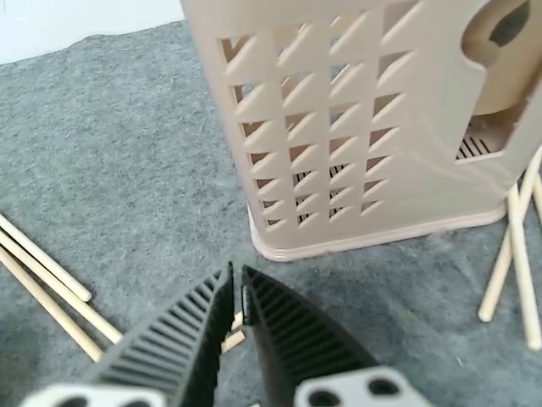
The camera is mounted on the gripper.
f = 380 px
the basket seen at (365, 128) depth from viewpoint - 13.7 cm.
lens-to-point at (462, 320) distance - 16.9 cm.
farthest of the point at (286, 260) and the point at (246, 187) - The point at (286, 260).
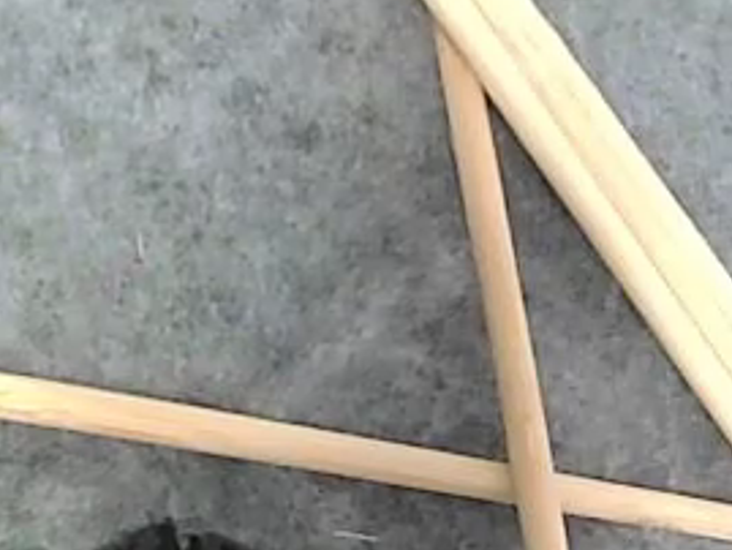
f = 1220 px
the single chopstick seen at (121, 417) depth from viewpoint - 15.2 cm.
lens-to-point at (39, 496) distance - 14.7 cm.
farthest of the point at (450, 398) and the point at (20, 510) - The point at (450, 398).
